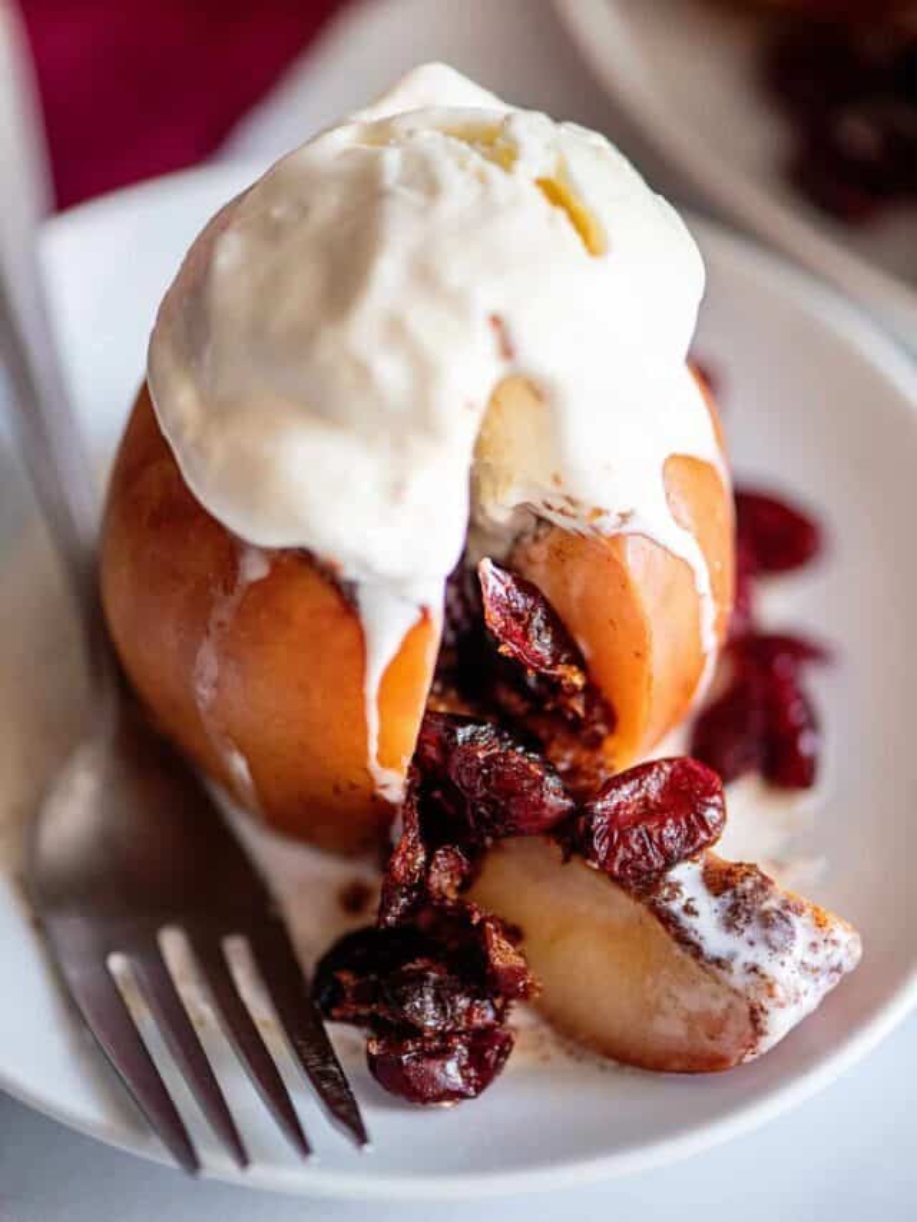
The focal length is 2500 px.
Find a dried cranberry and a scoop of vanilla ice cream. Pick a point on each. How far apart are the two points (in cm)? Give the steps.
Dried cranberry: pixel (406, 863), depth ~ 30.6 cm
Scoop of vanilla ice cream: pixel (429, 333), depth ~ 28.4 cm
Offset in the image plane ~ 6.3 cm
Depth offset = 30.6 - 28.4 = 2.2 cm
Straight-line distance = sqrt(offset in the image plane**2 + depth offset**2) = sqrt(6.3**2 + 2.2**2) = 6.7 cm
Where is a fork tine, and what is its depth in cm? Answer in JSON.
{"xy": [247, 1040], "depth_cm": 30.3}
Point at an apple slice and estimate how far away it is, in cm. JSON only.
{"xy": [666, 956], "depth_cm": 29.9}
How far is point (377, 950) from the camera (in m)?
0.311
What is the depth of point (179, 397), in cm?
29.5
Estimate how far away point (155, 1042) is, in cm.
30.4
